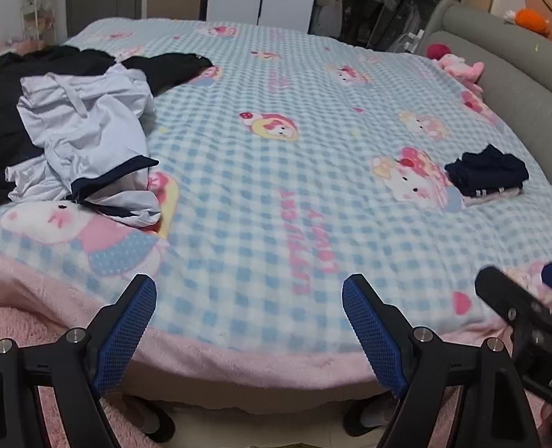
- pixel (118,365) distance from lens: 6.8 centimetres.
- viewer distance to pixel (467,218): 44.8 centimetres.
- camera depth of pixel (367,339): 9.0 centimetres.
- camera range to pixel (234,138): 47.7 centimetres.
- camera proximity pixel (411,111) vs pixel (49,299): Pixel (49,299).
